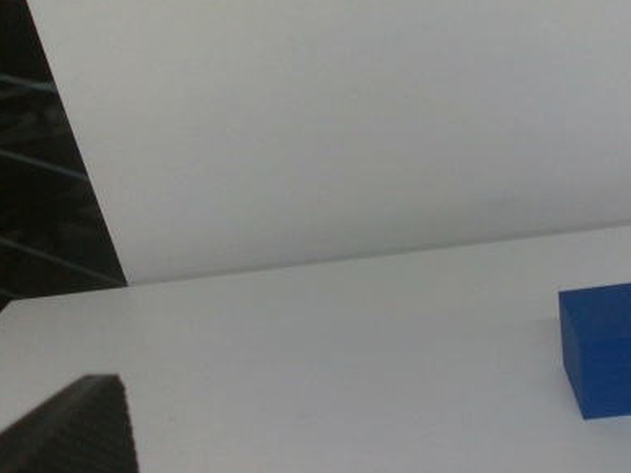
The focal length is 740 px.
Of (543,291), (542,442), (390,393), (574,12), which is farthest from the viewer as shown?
(574,12)

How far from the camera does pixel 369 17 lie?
56.2 centimetres

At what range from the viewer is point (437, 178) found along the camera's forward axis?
0.61 m

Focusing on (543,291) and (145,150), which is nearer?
(543,291)

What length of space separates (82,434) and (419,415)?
0.33 m

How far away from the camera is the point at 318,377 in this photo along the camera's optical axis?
1.517 feet

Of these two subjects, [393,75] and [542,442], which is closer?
[542,442]

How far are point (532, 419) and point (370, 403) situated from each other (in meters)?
0.09

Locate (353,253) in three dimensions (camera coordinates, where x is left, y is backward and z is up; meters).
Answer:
(-0.033, -0.651, -0.015)

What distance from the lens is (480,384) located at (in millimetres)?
424

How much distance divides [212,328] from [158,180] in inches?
6.24

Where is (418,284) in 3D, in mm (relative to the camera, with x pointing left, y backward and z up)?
(-76, -544, -36)

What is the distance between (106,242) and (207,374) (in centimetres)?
22.7

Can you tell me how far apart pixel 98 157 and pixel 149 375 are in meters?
0.22

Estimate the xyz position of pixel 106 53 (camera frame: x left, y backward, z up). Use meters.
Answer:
(0.161, -0.594, 0.143)

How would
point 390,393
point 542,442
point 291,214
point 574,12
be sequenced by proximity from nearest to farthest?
point 542,442, point 390,393, point 574,12, point 291,214

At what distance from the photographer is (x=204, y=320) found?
1.831 ft

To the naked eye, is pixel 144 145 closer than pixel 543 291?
No

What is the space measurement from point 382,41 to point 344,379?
10.49 inches

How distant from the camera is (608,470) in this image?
0.35 meters

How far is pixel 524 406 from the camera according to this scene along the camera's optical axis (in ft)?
1.31

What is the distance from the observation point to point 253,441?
42.0cm

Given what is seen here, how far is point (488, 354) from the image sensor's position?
0.45 meters
